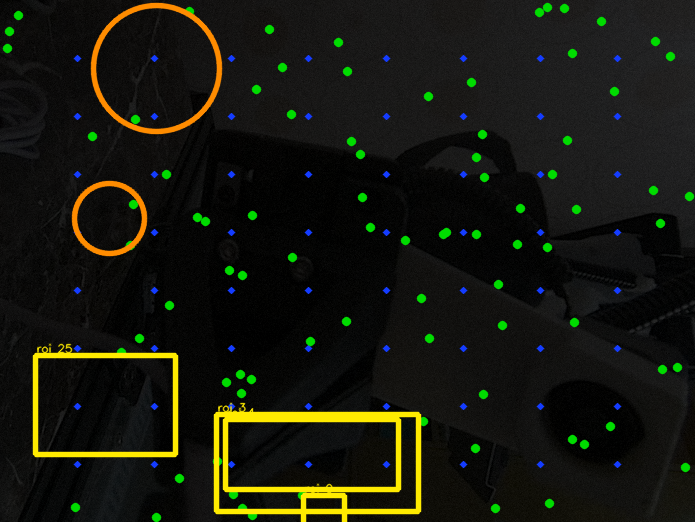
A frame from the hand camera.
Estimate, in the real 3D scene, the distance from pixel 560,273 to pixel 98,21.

0.392 meters.

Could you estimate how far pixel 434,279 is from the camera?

0.185 meters.

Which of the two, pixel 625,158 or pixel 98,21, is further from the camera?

Pixel 625,158.

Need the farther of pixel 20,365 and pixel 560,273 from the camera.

Pixel 20,365.

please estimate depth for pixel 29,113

0.323 meters.

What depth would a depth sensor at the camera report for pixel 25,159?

0.326 meters.

